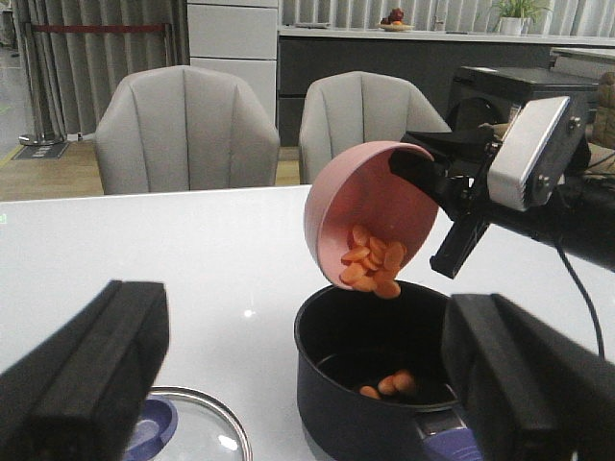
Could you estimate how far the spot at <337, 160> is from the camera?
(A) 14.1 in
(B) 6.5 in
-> A
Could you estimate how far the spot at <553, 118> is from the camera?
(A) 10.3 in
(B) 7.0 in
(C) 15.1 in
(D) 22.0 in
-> A
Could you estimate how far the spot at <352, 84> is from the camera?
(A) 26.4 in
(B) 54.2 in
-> B
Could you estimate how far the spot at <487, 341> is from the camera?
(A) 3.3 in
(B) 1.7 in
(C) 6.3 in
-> A
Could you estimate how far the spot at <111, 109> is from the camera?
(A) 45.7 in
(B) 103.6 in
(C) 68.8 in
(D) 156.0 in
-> A
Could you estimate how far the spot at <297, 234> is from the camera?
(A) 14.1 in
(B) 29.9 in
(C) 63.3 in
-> B
